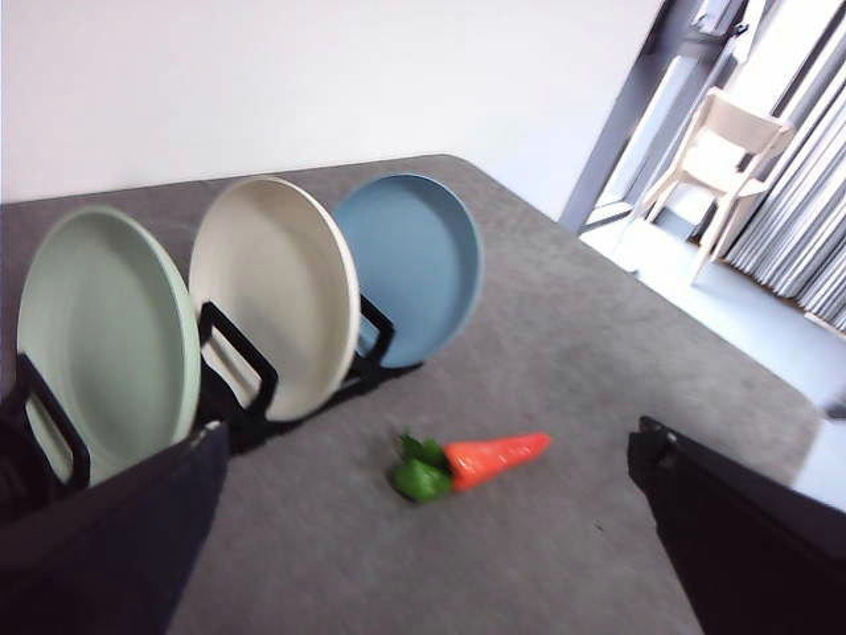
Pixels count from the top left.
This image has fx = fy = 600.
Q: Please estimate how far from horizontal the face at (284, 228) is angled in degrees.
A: ~85 degrees.
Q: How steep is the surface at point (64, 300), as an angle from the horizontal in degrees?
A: ~74 degrees.
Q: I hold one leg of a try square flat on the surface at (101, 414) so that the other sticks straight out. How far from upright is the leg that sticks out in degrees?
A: ~62 degrees.
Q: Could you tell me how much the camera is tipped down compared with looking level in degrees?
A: ~36 degrees.
